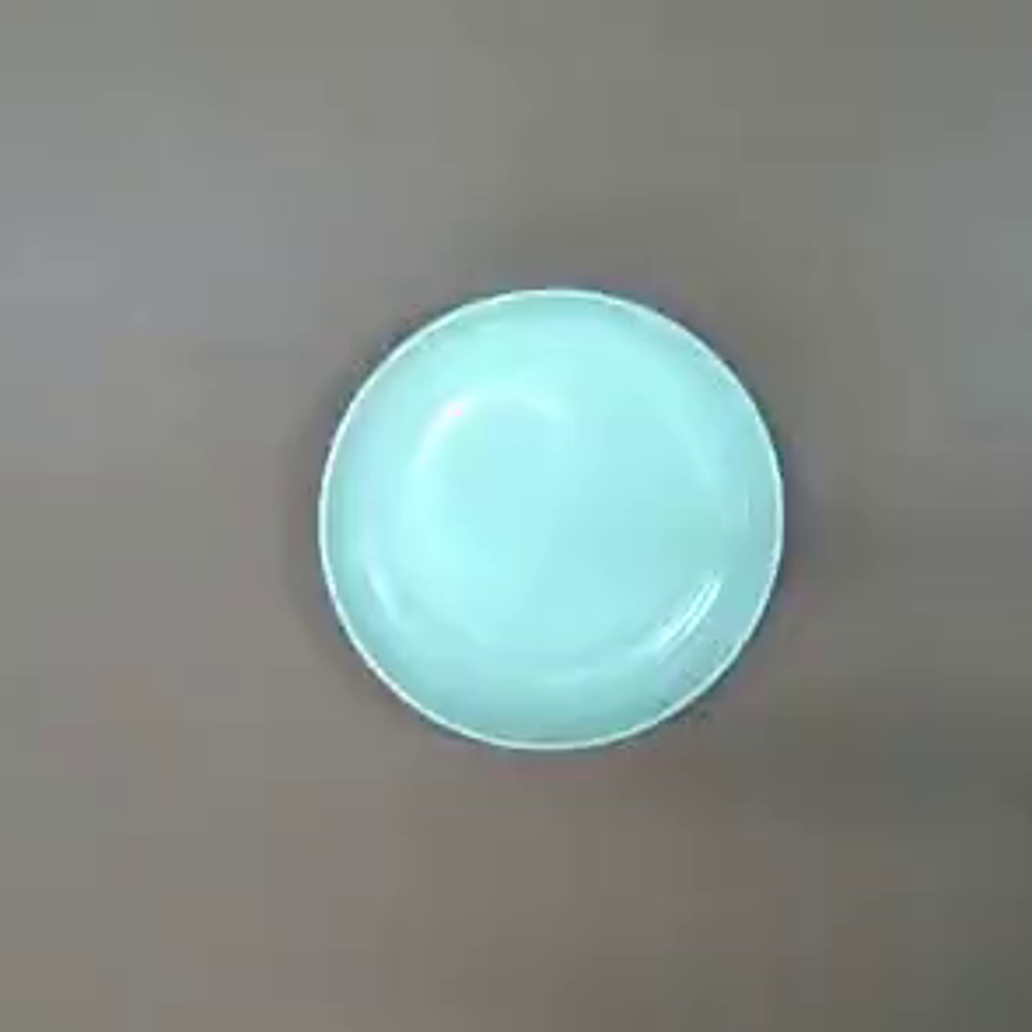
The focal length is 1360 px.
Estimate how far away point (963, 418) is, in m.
0.593
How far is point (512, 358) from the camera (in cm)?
59.3
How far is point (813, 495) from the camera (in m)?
0.604
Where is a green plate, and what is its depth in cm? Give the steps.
Location: (554, 474)
Edge pixels: (320, 521), (781, 521)
Apparent size = 781 - 320 = 461 px
Physical size: about 20.1 cm
Distance = focal length * physical size / apparent size = 1360 * 20.1 / 461 = 59.3 cm
